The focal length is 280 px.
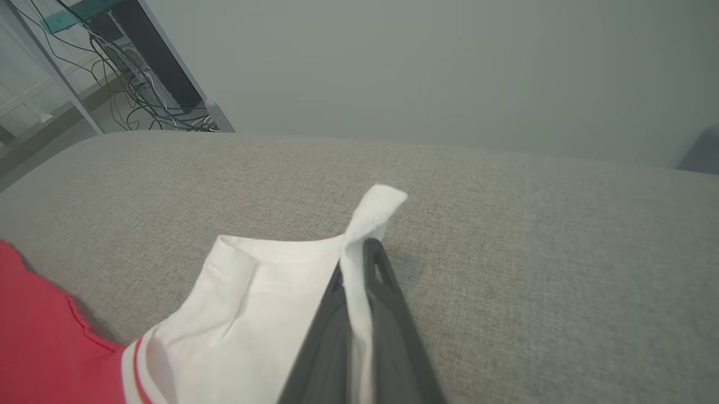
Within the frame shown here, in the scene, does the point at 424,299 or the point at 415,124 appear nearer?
the point at 424,299

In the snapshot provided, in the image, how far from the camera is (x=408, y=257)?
0.156 meters

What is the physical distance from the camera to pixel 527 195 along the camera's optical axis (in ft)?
0.575

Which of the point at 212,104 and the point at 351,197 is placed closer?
the point at 351,197

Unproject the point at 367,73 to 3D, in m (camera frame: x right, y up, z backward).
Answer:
(0.015, 0.205, -0.445)

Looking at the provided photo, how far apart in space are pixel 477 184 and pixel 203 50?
0.602 metres

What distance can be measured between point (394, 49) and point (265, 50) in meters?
0.241

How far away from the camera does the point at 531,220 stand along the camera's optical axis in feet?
0.530

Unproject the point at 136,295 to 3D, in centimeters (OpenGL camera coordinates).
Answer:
(-14.4, -6.2, -17.4)

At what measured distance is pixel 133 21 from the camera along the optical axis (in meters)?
0.790

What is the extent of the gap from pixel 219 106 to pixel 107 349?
0.647m

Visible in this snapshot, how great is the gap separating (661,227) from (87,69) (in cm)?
177.8

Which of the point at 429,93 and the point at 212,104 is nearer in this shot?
the point at 429,93

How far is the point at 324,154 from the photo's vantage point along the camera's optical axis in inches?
10.09

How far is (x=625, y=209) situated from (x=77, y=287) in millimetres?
368

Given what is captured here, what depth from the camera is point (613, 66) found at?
301mm

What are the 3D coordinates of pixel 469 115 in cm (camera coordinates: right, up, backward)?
(17.0, 13.0, -42.1)

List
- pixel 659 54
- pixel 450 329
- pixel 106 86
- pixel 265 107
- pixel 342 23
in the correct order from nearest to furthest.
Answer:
pixel 450 329, pixel 659 54, pixel 342 23, pixel 265 107, pixel 106 86

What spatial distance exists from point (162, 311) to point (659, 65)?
0.506 metres

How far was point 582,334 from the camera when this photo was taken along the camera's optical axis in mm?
115

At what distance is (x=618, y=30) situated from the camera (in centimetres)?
27.5

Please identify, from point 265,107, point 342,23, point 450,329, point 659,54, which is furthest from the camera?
point 265,107

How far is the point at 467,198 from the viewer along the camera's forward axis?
0.182 m
